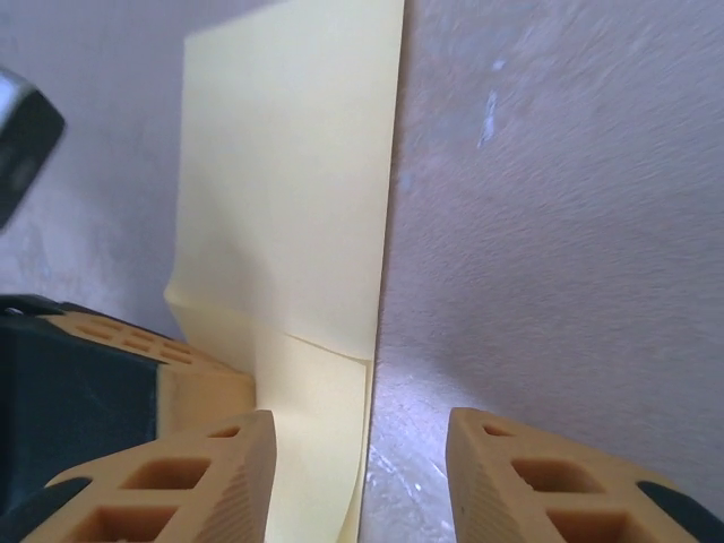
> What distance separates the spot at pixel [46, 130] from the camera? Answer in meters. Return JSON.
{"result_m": 0.134}
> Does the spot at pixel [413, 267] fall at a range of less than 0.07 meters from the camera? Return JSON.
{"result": false}
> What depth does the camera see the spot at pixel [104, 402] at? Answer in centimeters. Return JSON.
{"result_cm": 11.2}
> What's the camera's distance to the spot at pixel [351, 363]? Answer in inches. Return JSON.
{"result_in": 5.0}
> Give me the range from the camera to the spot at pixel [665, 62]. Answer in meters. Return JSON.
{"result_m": 0.082}
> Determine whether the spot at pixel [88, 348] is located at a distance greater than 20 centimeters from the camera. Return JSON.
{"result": false}
